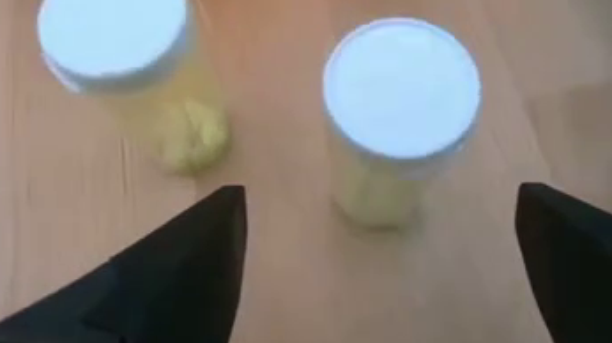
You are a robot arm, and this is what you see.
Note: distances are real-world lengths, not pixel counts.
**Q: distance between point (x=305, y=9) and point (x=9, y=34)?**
8.8 cm

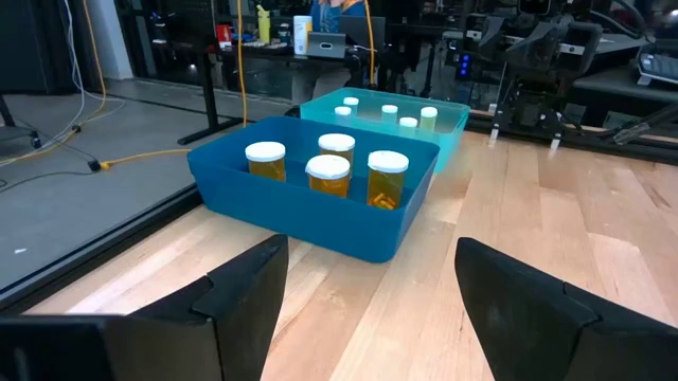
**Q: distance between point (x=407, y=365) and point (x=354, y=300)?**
7.0 cm

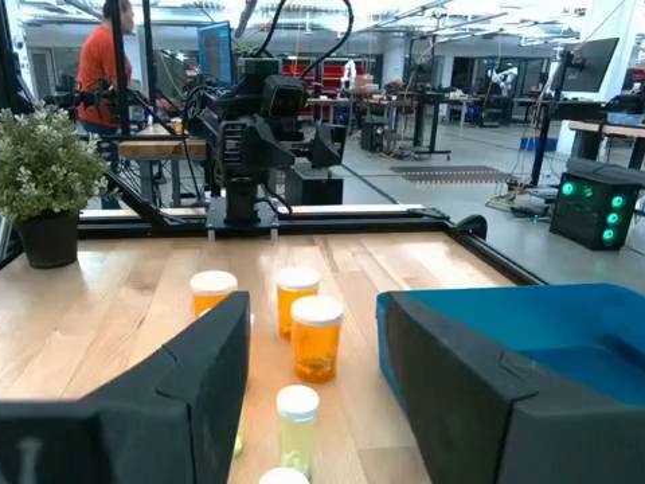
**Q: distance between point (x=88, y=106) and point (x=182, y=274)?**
223.8 cm

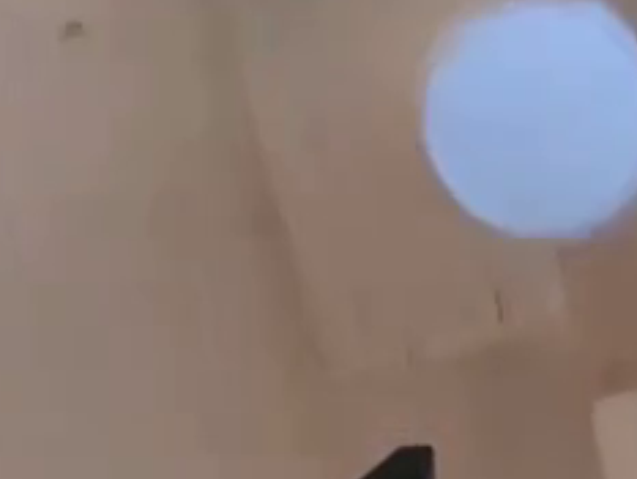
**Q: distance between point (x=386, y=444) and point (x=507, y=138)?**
8.6 cm

